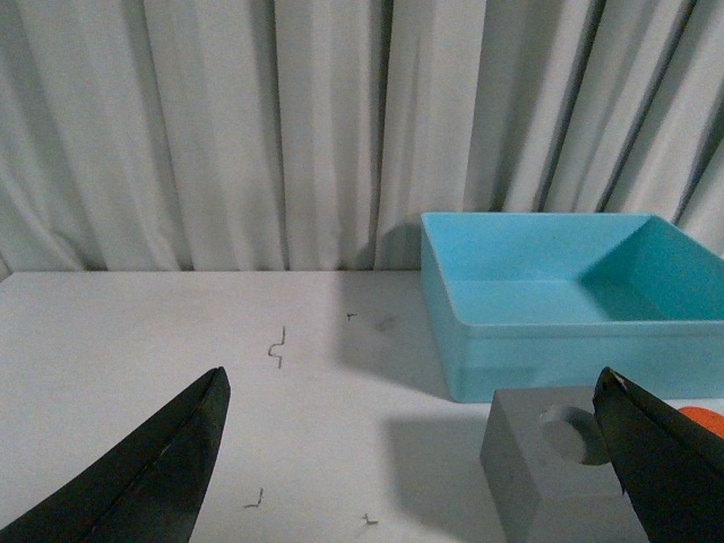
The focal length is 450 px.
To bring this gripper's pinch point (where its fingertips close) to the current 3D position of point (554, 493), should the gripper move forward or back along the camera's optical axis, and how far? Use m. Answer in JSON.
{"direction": "forward", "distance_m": 0.163}

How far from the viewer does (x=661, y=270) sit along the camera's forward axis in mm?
562

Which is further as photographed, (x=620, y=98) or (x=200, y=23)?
(x=620, y=98)

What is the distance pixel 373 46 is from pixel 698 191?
0.478 m

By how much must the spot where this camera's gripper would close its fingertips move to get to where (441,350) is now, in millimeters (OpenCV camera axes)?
(73, 53, 364)

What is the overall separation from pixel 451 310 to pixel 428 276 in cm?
14.0

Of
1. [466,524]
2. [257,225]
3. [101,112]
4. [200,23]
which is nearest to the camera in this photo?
[466,524]

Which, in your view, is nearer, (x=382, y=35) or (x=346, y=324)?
(x=382, y=35)

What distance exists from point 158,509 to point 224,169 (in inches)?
20.37

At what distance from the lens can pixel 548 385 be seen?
42.1cm

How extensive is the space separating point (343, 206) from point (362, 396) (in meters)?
0.255

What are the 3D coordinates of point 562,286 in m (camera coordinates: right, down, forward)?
(0.275, 0.012, 0.616)

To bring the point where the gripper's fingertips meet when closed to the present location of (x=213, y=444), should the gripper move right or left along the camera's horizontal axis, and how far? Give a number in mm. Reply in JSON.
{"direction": "left", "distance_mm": 39}

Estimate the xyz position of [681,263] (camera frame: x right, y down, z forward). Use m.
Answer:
(0.379, -0.018, 0.530)

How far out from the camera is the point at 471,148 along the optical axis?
1.843ft

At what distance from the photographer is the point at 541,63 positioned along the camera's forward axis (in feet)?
1.641

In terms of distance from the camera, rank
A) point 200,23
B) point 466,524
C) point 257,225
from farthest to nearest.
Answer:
point 257,225, point 200,23, point 466,524

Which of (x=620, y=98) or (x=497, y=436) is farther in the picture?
(x=620, y=98)

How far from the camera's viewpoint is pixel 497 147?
0.566 metres

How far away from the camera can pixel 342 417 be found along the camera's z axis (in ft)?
1.380

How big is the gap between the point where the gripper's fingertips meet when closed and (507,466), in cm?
26.1

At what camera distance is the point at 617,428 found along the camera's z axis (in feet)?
0.301

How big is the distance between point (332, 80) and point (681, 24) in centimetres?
38.5

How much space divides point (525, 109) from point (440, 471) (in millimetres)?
414

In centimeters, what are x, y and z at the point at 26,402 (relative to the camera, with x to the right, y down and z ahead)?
(-32.6, 12.0, 43.4)

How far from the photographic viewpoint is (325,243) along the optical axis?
620mm

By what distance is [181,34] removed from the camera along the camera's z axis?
0.452m
